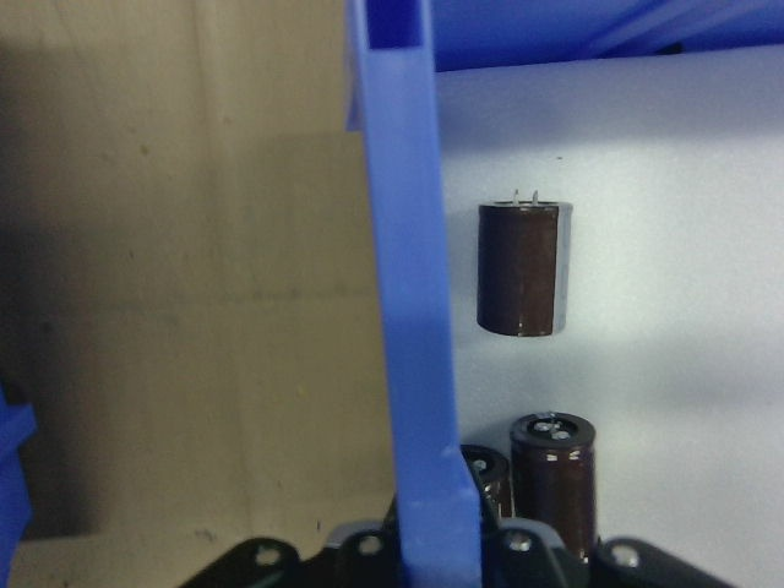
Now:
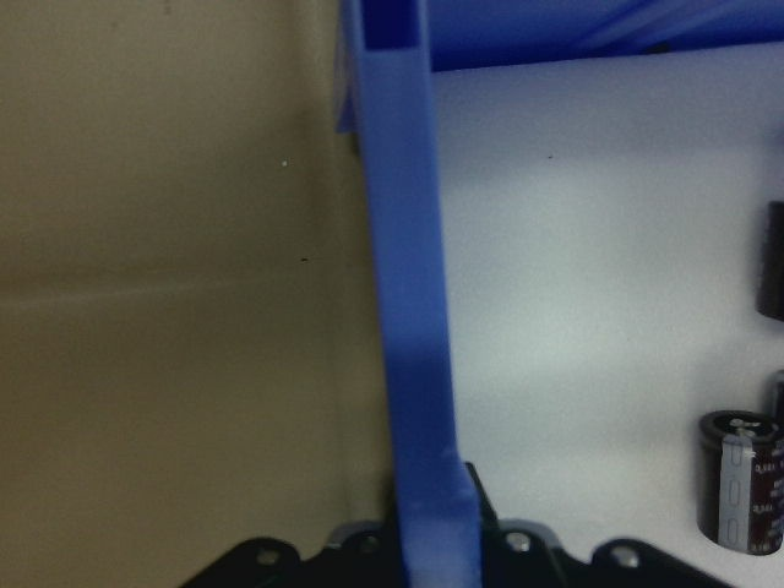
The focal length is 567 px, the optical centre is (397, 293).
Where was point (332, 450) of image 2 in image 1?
out of view
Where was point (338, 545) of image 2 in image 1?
on the gripper
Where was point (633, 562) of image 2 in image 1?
on the gripper
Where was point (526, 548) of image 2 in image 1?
on the gripper
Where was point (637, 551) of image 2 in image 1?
on the gripper
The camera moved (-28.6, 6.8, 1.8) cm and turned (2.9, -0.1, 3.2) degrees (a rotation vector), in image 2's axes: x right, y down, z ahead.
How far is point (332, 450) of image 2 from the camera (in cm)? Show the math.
Same point in image 1: out of view, so can't triangulate
Depth ≈ 24.8 cm
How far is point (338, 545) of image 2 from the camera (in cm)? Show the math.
Same point in image 1: it moves with the camera, so can't triangulate
Depth ≈ 12.0 cm
